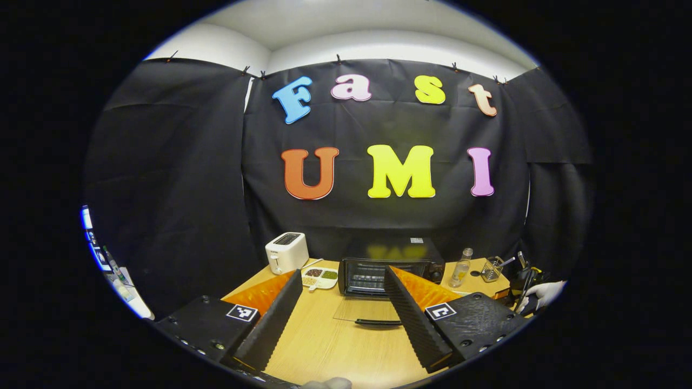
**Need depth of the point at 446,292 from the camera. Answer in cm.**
8 cm

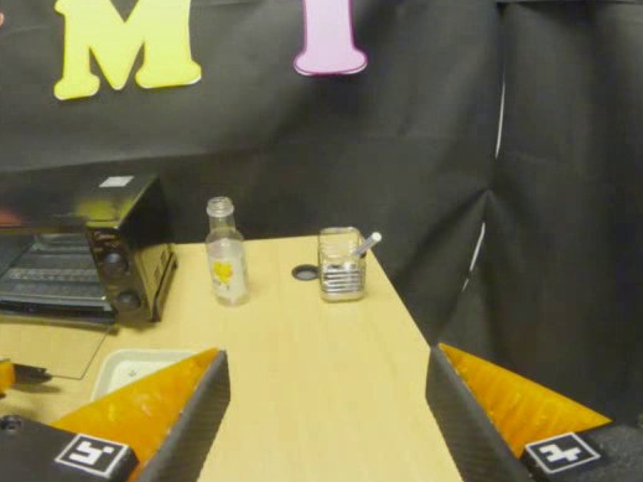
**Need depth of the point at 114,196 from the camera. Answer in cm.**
55 cm

